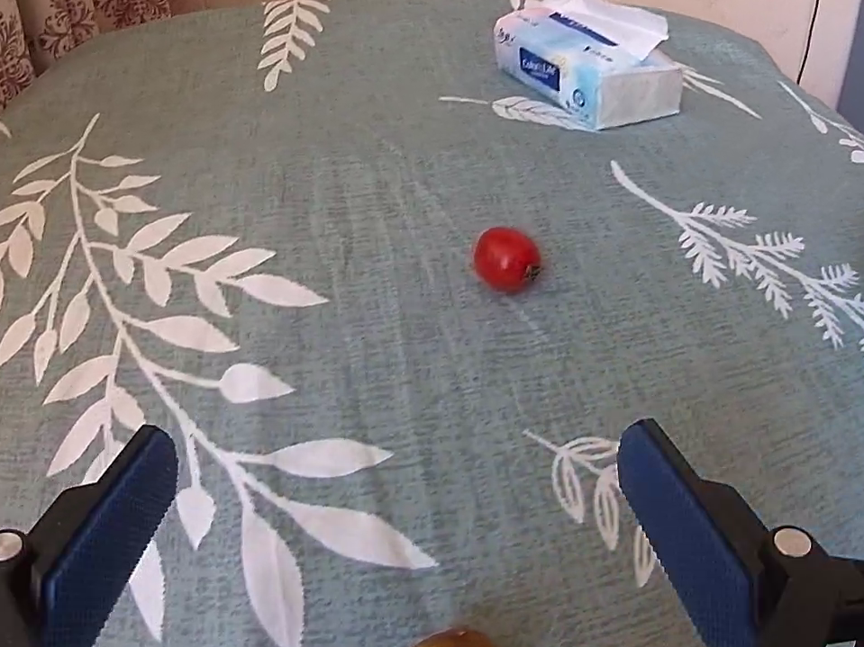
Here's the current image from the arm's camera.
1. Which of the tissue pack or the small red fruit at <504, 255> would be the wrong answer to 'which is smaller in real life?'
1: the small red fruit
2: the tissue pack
2
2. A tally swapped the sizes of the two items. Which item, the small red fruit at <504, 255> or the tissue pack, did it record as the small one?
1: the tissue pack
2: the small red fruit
1
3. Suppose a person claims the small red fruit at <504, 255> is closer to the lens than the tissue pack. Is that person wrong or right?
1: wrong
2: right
2
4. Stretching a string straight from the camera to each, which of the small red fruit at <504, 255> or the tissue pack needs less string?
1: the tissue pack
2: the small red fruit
2
